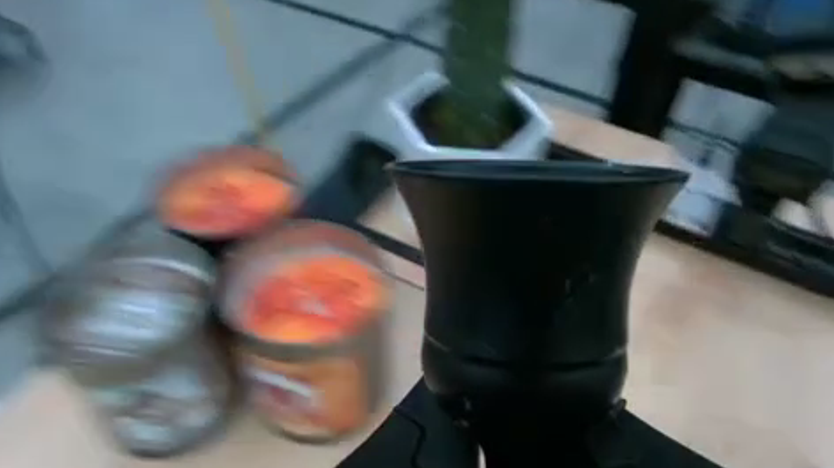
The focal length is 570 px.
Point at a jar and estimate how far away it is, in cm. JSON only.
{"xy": [131, 338], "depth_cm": 24.3}
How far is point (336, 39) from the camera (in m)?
2.806
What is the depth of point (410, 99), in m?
0.550
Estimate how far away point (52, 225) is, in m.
1.810
